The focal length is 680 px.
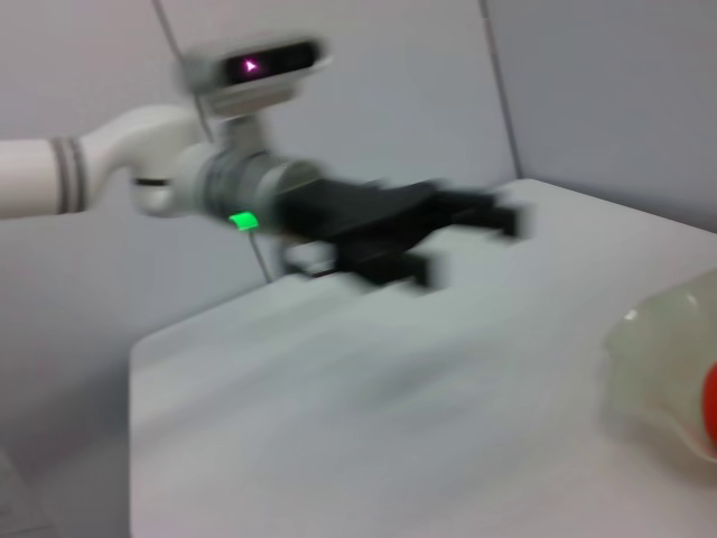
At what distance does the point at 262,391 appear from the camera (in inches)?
26.47

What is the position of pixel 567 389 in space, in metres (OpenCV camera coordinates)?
(0.157, 0.093, 0.531)

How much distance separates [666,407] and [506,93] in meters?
0.62

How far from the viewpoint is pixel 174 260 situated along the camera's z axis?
88.4cm

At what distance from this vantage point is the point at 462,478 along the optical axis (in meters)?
0.48

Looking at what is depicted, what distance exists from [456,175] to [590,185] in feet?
0.64

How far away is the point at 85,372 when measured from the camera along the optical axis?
0.89 metres

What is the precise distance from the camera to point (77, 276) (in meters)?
0.85

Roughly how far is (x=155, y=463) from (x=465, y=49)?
659 millimetres

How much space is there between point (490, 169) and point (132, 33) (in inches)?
20.35

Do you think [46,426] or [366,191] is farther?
[46,426]

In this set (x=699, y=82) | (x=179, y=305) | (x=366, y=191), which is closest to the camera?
(x=366, y=191)

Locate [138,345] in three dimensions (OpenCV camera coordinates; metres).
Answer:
(-0.291, 0.097, 0.873)

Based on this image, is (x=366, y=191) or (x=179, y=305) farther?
(x=179, y=305)

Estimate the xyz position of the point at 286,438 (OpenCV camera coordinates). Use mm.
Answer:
(-69, 145, 586)

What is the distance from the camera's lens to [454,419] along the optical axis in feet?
1.77

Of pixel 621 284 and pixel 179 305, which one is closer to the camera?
pixel 621 284

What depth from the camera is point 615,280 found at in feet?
2.16

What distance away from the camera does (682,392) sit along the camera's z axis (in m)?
0.47

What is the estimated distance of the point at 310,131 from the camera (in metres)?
0.90

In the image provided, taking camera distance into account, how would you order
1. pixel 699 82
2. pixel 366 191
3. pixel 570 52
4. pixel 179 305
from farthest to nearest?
pixel 179 305 → pixel 570 52 → pixel 699 82 → pixel 366 191

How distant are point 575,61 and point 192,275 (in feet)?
1.79

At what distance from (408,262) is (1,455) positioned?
0.76 meters
